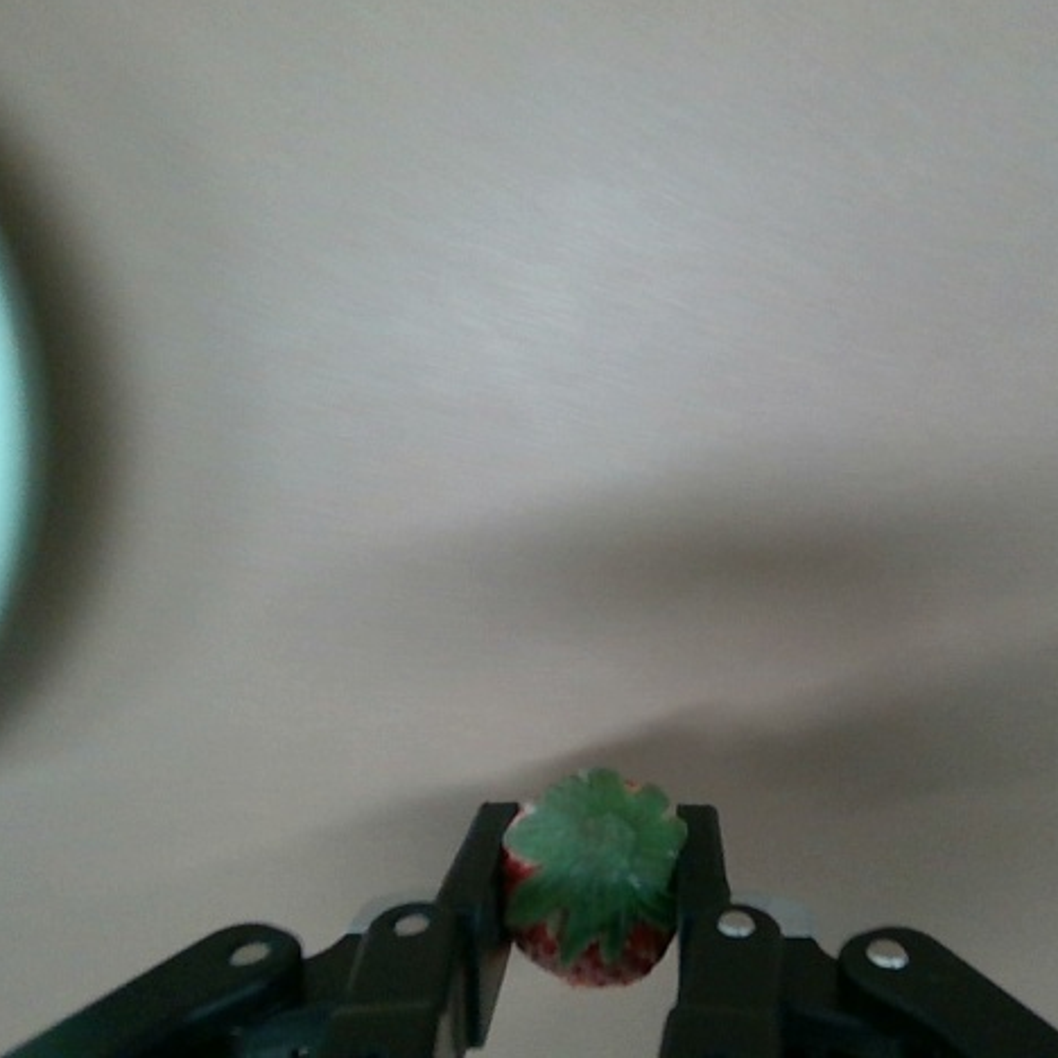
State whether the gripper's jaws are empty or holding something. Holding something
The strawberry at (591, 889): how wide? 2.7 centimetres
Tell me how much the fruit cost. The photo can't show what the strawberry cost.
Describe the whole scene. A black two-fingered gripper is in front of a plain greyish-beige surface with a strawberry between its jaws. Soft shadows fall across the surface, and the curved edge of a light turquoise object shows at the left.
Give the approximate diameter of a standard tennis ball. About 6.7 centimetres
